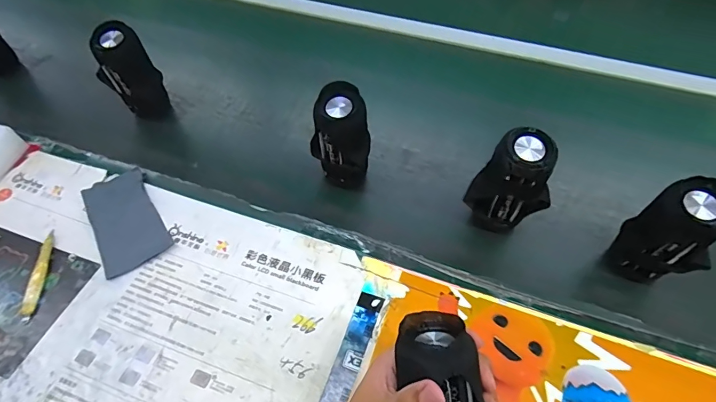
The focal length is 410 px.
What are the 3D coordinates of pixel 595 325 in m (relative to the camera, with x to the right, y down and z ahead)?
(0.274, 0.144, 0.477)

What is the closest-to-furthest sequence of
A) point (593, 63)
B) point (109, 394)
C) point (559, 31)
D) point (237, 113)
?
point (109, 394) → point (237, 113) → point (593, 63) → point (559, 31)

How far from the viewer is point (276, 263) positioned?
52.4 cm

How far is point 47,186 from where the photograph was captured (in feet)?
1.944

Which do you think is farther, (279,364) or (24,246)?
(24,246)

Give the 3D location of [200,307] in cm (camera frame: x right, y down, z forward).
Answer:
(-18.6, 12.7, 49.0)

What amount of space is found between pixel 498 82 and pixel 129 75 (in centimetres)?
69.1

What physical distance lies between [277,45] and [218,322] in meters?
0.652

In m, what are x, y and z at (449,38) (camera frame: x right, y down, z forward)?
(0.199, -0.354, 0.900)

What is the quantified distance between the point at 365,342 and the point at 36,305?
392 mm

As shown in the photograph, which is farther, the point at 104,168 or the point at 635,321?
the point at 104,168

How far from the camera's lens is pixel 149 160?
63.8cm

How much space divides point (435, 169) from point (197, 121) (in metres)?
0.406

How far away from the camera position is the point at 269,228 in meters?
0.550

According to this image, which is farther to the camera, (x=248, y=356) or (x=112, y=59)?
(x=112, y=59)

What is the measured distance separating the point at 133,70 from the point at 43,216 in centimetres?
24.6

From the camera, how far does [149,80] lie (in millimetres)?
660

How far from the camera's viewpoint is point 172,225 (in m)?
0.554

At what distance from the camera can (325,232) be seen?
54.9cm

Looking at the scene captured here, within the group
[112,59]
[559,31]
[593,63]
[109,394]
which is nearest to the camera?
[109,394]

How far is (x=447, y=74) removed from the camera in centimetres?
90.1

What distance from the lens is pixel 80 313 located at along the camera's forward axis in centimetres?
48.8

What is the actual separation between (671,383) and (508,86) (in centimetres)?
61.7
